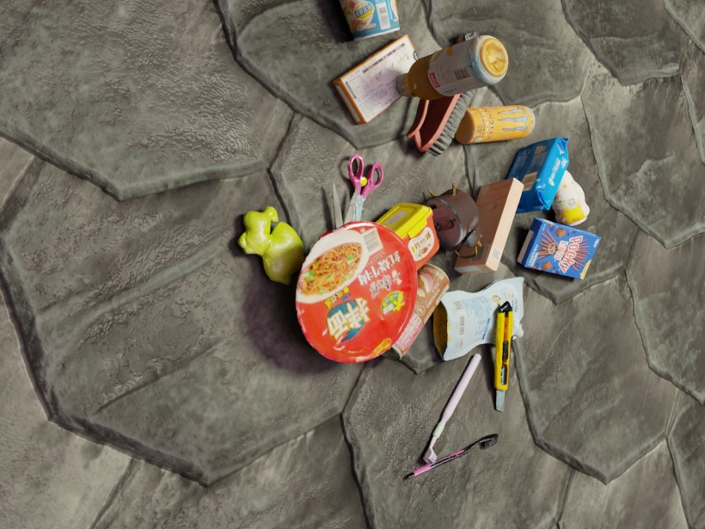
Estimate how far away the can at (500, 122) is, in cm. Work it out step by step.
Edge pixels: (457, 127), (535, 122)
True span across the line of sight ≈ 12.9 cm
Span in the image = √((535 - 457)² + (127 - 122)²) = 78 px
Focal length ≈ 790 px
Depth = focal length × true span / span in the image = 790 × 12.9 / 78 = 130.7 cm
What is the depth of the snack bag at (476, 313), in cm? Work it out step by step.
Edge pixels: (433, 329), (524, 308)
True span across the line of sight ≈ 15.1 cm
Span in the image = √((524 - 433)² + (329 - 308)²) = 93 px
Depth = focal length × true span / span in the image = 790 × 15.1 / 93 = 128.3 cm
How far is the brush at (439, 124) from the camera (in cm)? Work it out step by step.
Edge pixels: (466, 92), (436, 156)
True span across the line of sight ≈ 11.1 cm
Span in the image = √((466 - 436)² + (156 - 92)²) = 71 px
Depth = focal length × true span / span in the image = 790 × 11.1 / 71 = 123.5 cm
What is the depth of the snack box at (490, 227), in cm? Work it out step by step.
Edge pixels: (503, 180), (472, 273)
True span across the line of sight ≈ 15.8 cm
Span in the image = √((503 - 472)² + (273 - 180)²) = 98 px
Depth = focal length × true span / span in the image = 790 × 15.8 / 98 = 127.4 cm
